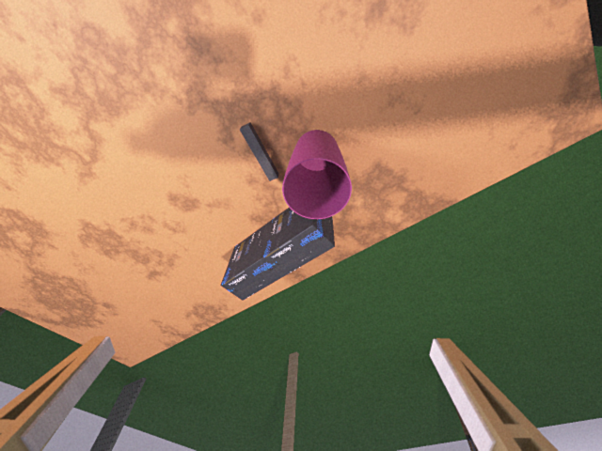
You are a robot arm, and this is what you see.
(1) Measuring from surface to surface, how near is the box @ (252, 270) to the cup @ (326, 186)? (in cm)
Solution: 2 centimetres
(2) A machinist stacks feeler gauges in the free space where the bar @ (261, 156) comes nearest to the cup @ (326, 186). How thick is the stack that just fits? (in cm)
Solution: 3 centimetres
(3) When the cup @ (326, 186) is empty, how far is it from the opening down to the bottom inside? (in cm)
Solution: 10 centimetres
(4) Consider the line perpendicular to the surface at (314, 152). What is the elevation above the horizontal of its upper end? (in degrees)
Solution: 2 degrees
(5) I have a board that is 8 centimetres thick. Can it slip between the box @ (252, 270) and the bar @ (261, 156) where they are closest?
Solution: no
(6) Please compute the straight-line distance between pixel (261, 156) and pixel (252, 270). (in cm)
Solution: 15 centimetres
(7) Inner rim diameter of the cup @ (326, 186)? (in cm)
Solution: 7 centimetres
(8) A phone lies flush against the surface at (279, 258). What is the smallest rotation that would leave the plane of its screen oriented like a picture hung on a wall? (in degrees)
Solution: 90 degrees
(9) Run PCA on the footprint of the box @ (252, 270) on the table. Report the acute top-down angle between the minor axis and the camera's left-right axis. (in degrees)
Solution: 46 degrees
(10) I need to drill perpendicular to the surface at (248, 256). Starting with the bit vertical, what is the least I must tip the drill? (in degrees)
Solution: 90 degrees
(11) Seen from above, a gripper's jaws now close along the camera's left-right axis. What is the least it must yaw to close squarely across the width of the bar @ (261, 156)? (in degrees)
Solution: 28 degrees
